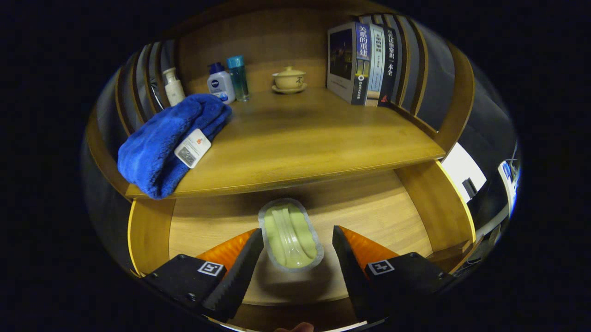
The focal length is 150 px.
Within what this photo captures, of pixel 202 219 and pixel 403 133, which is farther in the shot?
pixel 202 219

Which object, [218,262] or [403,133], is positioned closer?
[218,262]

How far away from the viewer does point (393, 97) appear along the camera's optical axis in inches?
9.99

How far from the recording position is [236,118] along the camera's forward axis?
252mm

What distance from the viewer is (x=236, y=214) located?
243 millimetres

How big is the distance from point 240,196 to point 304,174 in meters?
0.17

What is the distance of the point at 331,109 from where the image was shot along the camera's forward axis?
0.26 meters

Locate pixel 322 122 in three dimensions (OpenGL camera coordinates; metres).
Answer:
(0.035, 0.087, -0.221)

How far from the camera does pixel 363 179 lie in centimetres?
29.0

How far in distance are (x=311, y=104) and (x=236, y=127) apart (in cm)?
15.9

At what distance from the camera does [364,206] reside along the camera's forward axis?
0.25 m

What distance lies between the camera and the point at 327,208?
0.25 metres

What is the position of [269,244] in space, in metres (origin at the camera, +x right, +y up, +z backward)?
(-0.046, -0.125, -0.201)

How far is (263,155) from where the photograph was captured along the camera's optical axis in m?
0.17

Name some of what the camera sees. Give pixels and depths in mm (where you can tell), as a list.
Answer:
- pale green sealed packet (290,234): 203 mm
- wooden drawer (392,216): 234 mm
- white pump bottle (173,87)
- folded blue towel (168,138)
- white-and-blue lotion bottle (220,83): 266 mm
- saucer (289,91): 322 mm

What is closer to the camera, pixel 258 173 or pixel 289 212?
pixel 258 173

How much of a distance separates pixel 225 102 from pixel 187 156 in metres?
0.25

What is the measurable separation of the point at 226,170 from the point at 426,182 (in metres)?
0.32
